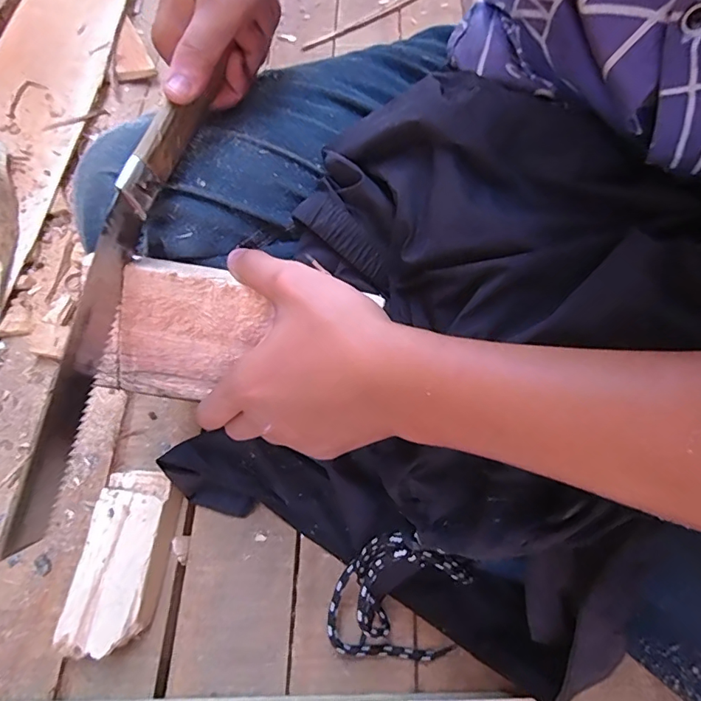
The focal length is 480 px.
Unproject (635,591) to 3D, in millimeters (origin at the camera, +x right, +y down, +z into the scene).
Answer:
(121, 102, 205)

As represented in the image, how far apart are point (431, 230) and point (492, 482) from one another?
13.0 centimetres

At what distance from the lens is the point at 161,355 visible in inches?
10.97

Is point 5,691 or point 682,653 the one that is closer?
point 682,653

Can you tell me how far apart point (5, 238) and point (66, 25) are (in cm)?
34.1

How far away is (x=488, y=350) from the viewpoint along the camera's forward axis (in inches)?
7.94

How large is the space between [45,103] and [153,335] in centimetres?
46.5

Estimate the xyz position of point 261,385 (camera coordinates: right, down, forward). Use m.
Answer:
(-0.045, 0.018, 0.246)

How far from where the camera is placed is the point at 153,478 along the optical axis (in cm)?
36.9

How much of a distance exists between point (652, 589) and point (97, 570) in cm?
33.7

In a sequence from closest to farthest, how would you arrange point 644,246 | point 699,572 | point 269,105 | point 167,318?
1. point 699,572
2. point 644,246
3. point 167,318
4. point 269,105

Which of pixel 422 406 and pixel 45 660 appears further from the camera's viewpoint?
pixel 45 660

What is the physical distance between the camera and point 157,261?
10.61 inches

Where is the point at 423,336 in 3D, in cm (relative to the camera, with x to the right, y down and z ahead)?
(3.2, -0.6, 21.4)

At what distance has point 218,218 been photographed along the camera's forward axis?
267 mm

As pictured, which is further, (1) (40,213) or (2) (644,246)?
(1) (40,213)

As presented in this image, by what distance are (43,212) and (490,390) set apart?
513mm

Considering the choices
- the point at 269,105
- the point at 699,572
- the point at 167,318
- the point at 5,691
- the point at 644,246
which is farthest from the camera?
the point at 5,691

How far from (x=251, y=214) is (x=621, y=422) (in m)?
0.209

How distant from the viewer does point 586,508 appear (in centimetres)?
20.9

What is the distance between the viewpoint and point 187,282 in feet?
0.846

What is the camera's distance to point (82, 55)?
1.952 ft

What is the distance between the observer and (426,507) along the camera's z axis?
0.866ft
